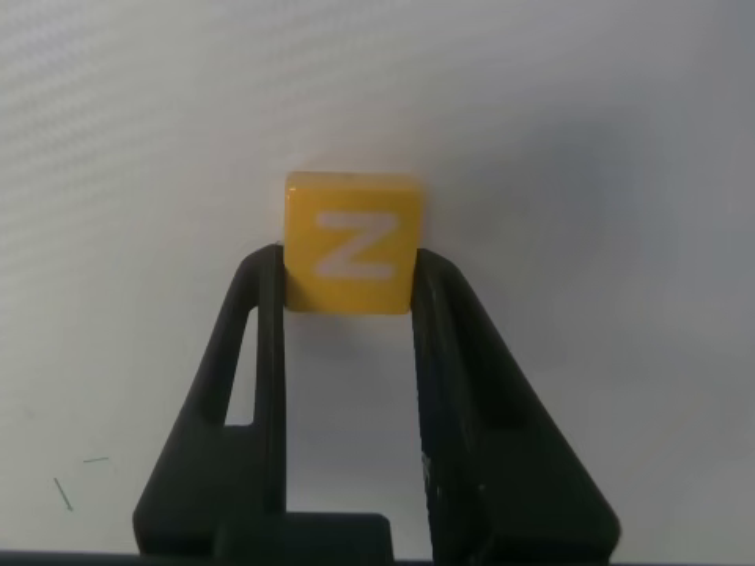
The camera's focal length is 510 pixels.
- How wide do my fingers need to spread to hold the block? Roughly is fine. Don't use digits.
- three centimetres
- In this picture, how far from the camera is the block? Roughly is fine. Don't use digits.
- eleven centimetres
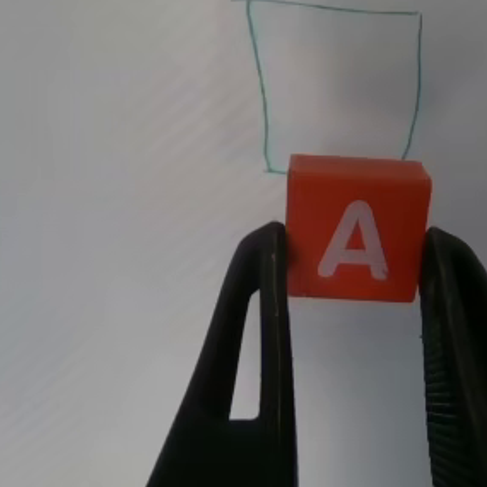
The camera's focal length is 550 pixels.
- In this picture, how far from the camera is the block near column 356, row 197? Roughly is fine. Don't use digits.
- eleven centimetres
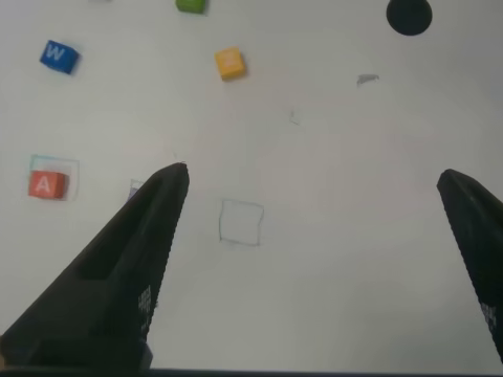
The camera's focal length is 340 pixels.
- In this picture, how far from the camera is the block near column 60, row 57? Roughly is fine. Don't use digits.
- forty centimetres
